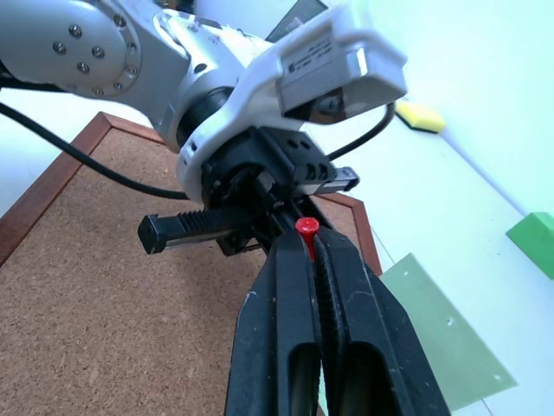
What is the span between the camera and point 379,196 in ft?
1.475

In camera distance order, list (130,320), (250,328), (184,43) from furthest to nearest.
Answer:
1. (130,320)
2. (184,43)
3. (250,328)

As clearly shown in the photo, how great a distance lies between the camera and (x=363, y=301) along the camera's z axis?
0.214 feet

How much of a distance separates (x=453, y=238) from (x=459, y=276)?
2.80 inches

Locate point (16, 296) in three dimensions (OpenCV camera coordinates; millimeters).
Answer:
(-138, 47, 183)

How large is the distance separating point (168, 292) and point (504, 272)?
0.427 m

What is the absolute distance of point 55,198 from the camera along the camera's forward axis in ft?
0.775

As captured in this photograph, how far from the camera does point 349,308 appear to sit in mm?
64

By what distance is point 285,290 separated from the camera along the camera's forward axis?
0.068 meters

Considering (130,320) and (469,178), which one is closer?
(130,320)

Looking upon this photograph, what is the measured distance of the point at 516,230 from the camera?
51.4 centimetres

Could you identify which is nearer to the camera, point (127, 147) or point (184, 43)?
point (184, 43)

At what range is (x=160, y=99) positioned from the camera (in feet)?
0.591

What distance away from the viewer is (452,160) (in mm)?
663

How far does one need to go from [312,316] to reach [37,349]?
0.565 feet

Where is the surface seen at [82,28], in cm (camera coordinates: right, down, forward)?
(-8.2, -7.8, 14.6)

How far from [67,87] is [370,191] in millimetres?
365

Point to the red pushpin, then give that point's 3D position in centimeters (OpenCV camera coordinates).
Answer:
(307, 227), at (1.0, 0.5, 9.6)
